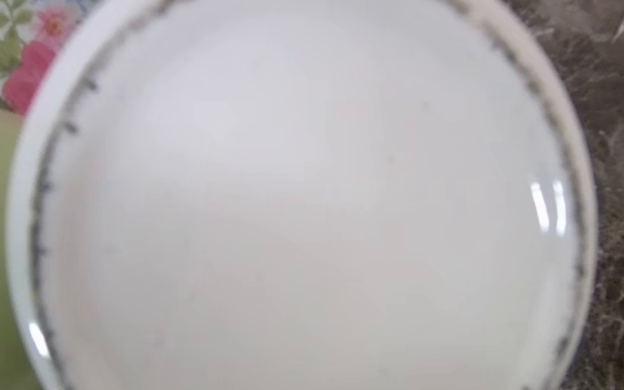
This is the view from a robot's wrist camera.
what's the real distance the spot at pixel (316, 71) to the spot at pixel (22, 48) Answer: 12.2 cm
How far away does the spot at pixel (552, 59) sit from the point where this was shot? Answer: 14.0 cm
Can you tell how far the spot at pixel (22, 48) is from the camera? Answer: 13.5 cm
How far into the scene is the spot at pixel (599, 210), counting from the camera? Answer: 14.1 cm
